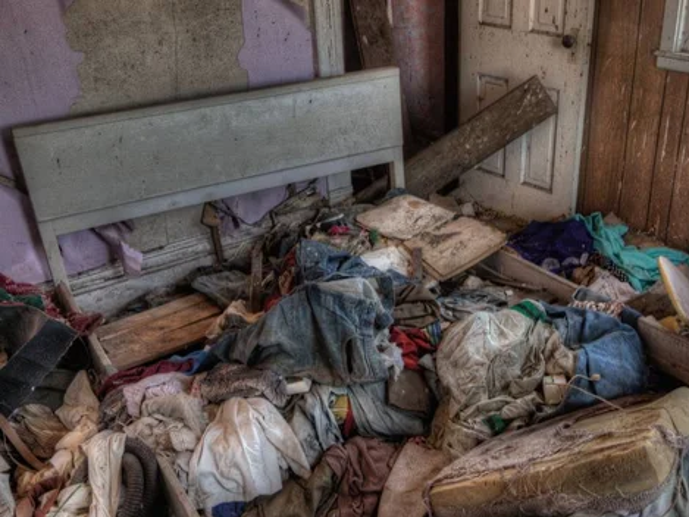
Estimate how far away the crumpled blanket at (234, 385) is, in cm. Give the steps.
Endpoints: (192, 382), (286, 387)
Real size ≈ 35.8 cm
Apparent size = √((286 − 192)² + (387 − 382)²) = 94 px
Focal length ≈ 690 px
Distance = focal length × real size ÷ apparent size = 690 × 35.8 ÷ 94 = 262.8 cm
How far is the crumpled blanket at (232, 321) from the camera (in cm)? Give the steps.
Endpoints: (205, 337), (261, 312)
Real size ≈ 28.2 cm
Apparent size = √((261 − 205)² + (337 − 312)²) = 61 px
Distance = focal length × real size ÷ apparent size = 690 × 28.2 ÷ 61 = 319.0 cm
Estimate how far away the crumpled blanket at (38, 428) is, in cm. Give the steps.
Endpoints: (19, 408), (53, 453)
Real size ≈ 22.2 cm
Apparent size = √((53 − 19)² + (453 − 408)²) = 56 px
Distance = focal length × real size ÷ apparent size = 690 × 22.2 ÷ 56 = 273.5 cm
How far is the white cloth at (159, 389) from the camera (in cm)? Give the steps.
Endpoints: (125, 404), (191, 377)
Real size ≈ 28.1 cm
Apparent size = √((191 − 125)² + (404 − 377)²) = 71 px
Distance = focal length × real size ÷ apparent size = 690 × 28.1 ÷ 71 = 273.1 cm
